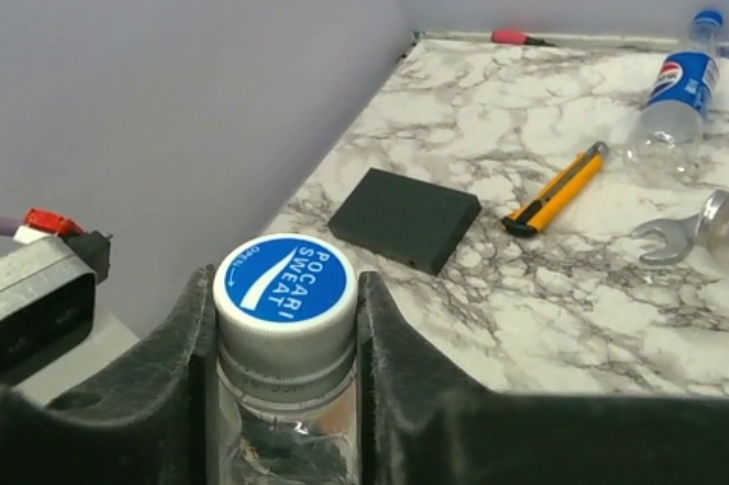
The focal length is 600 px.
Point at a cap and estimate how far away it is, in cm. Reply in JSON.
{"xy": [285, 288], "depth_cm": 12.0}
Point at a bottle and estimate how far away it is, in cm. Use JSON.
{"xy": [666, 137], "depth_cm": 59.3}
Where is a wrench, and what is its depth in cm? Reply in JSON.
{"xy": [676, 231], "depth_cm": 55.1}
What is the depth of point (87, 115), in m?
0.66
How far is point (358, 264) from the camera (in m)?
0.70
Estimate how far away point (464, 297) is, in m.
0.61
